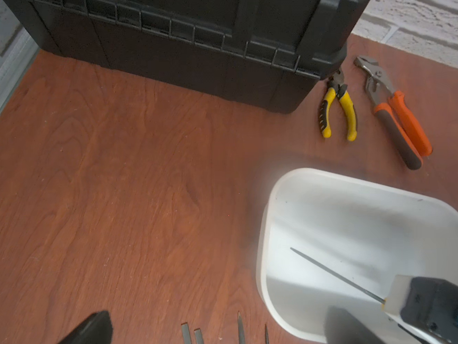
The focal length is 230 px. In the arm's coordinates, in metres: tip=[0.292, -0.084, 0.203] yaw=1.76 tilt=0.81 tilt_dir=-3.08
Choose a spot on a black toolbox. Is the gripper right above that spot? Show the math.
Black toolbox: pixel (238, 35)
Spot straight below the gripper: (198, 288)
Gap right in the image ~ 0.030 m
Gap up in the image ~ 0.240 m
Image right, in the arm's axes = (cos(yaw), sin(yaw)) = (cos(1.76), sin(1.76)) = (-0.188, 0.982)
Image up, in the arm's axes = (-sin(yaw), cos(yaw)) = (-0.982, -0.188)
Move = gap right * image right + gap up * image up = 0.030 * (-0.188, 0.982) + 0.240 * (-0.982, -0.188) = (-0.241, -0.016) m
Target = tip + move = (0.292, -0.084) + (-0.241, -0.016) = (0.051, -0.100) m
Length of the move = sqrt((-0.241)**2 + (-0.016)**2) = 0.242 m
Lined up (within 0.02 m)? 0.242 >= 0.02, so no
